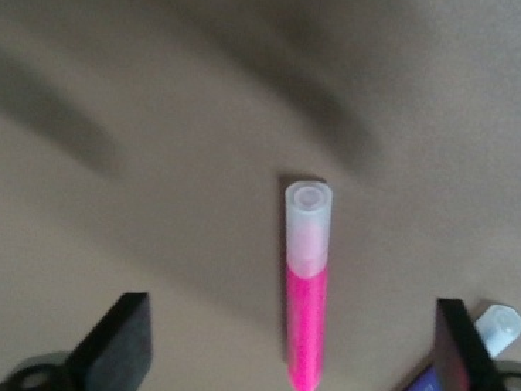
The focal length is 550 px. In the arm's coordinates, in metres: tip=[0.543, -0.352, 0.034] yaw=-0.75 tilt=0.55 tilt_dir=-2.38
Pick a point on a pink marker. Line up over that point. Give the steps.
Pink marker: pixel (306, 293)
Where the gripper would land: (299, 253)
Offset right in the image ≈ 0.002 m
Offset up in the image ≈ -0.024 m
Image right, in the arm's axes = (cos(yaw), sin(yaw)) = (cos(-0.75), sin(-0.75)) = (0.732, -0.682)
Image up, in the arm's axes = (-sin(yaw), cos(yaw)) = (0.682, 0.732)
Move = offset right * image right + offset up * image up = 0.002 * (0.732, -0.682) + (-0.024) * (0.682, 0.732) = (-0.015, -0.019) m
Goal = tip + move = (0.543, -0.352) + (-0.015, -0.019) = (0.528, -0.371) m
Length of the move = sqrt((-0.015)^2 + (-0.019)^2) = 0.024 m
Lined up to begin with (within 0.02 m)? 0.024 >= 0.02, so no
